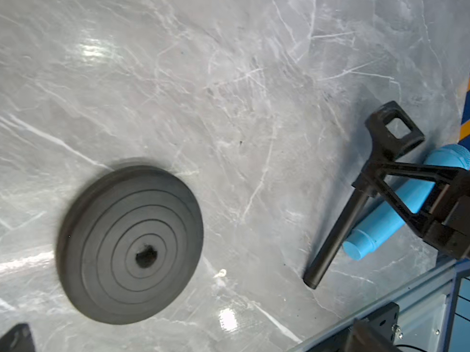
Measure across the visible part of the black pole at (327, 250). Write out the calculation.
True size ~ 12.2 cm
Edges: (307, 285), (366, 188)
Size in the image = sqrt((366 - 307)**2 + (285 - 188)**2) = 114 px
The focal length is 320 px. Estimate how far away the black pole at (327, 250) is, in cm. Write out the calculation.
Distance = focal length * true size / size in the image = 320 * 12.2 / 114 = 34.2 cm
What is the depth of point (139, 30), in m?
0.22
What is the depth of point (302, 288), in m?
0.37
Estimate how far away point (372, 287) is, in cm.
46.1
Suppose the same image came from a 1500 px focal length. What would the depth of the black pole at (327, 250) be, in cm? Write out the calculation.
Distance = focal length * true size / size in the image = 1500 * 12.2 / 114 = 160.5 cm
